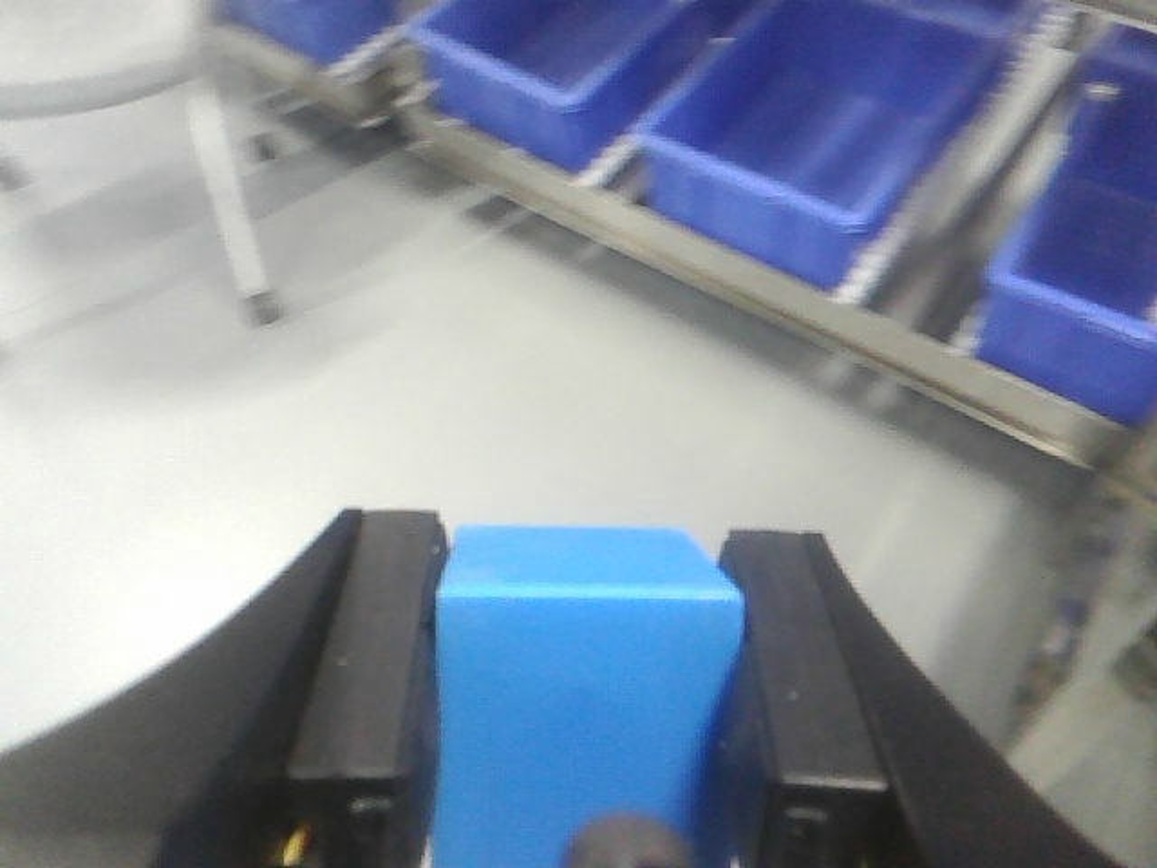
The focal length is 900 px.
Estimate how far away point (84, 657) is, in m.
1.08
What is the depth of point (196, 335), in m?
1.45
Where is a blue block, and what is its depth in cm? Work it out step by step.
Pixel: (590, 707)
Edge pixels: (586, 822), (591, 529)
Apparent size = √((591 - 586)² + (822 - 529)²) = 293 px
Physical size ≈ 3.6 cm
Distance = focal length · physical size / apparent size = 900 · 3.6 / 293 = 11.1 cm
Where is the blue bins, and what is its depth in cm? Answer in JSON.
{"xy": [796, 109], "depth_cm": 155.0}
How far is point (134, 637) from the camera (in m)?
1.10
